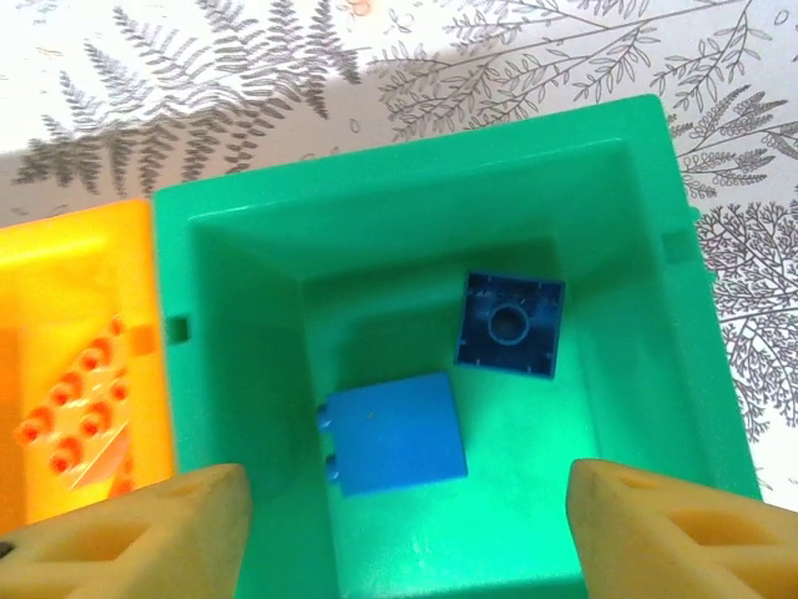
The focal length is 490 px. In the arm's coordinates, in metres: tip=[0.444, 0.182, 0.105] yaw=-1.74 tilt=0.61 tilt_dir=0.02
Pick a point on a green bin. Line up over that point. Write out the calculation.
Green bin: at (624, 250)
Going straight down, the gripper lands at: (430, 447)
Offset right in the picture: about 0.050 m
Offset up in the picture: about 0.050 m
Picture right, in the arm's axes = (cos(yaw), sin(yaw)) = (cos(-1.74), sin(-1.74)) = (-0.168, -0.986)
Picture up, in the arm's axes = (-sin(yaw), cos(yaw)) = (0.986, -0.168)
Move = offset right * picture right + offset up * picture up = 0.050 * (-0.168, -0.986) + 0.050 * (0.986, -0.168) = (0.041, -0.058) m
Goal = tip + move = (0.444, 0.182) + (0.041, -0.058) = (0.485, 0.124) m
Distance to move = sqrt(0.041^2 + (-0.058)^2) = 0.071 m
Lined up before the move (within 0.02 m)? 0.071 >= 0.02, so no
